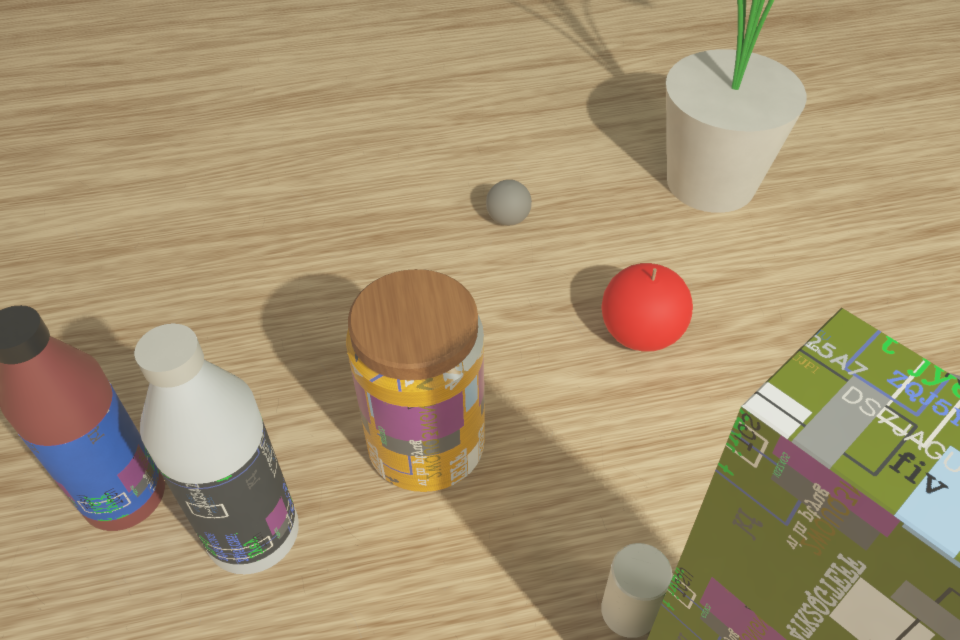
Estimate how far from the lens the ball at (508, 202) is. 0.725 meters
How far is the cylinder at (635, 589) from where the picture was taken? 0.481 meters
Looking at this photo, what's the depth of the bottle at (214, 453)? 0.446 meters
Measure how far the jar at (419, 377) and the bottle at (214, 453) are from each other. 0.117 meters
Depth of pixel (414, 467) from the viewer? 0.557 meters
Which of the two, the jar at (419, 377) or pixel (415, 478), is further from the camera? pixel (415, 478)
